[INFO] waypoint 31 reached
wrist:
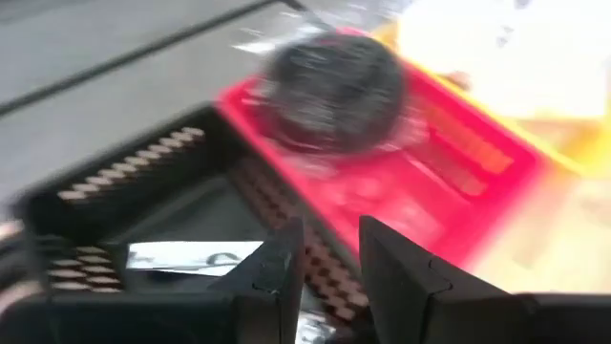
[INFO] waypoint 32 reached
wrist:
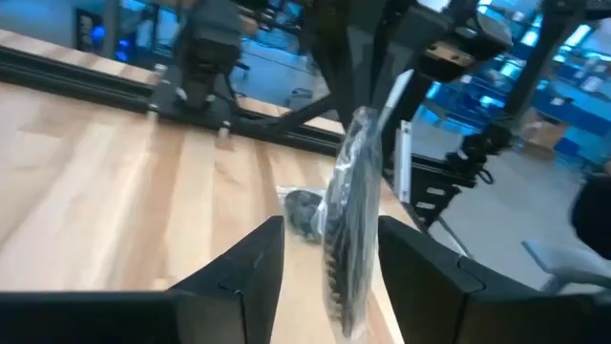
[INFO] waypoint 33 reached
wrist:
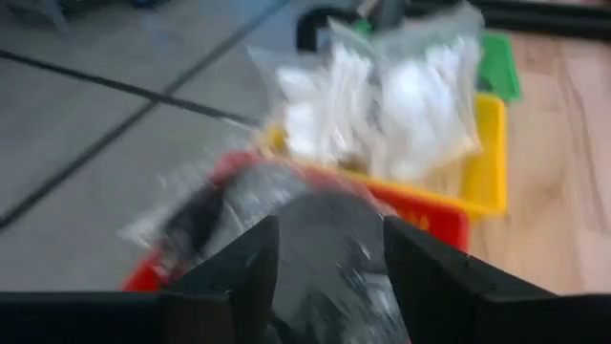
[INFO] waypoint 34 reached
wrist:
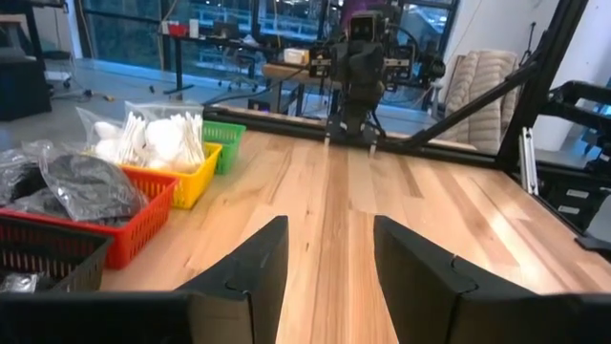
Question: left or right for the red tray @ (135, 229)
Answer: left

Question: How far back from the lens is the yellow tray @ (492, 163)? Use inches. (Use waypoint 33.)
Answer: 7.8 inches

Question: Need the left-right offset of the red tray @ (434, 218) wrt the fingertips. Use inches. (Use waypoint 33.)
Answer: right 2.5 inches

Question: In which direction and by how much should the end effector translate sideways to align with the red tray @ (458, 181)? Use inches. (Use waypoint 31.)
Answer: right 3.6 inches

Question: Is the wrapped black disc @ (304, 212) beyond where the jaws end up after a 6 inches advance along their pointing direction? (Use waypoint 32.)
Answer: yes

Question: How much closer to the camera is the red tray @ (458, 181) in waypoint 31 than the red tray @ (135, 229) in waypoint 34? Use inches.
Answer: 3.4 inches

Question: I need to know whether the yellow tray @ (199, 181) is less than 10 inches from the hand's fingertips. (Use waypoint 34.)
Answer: no

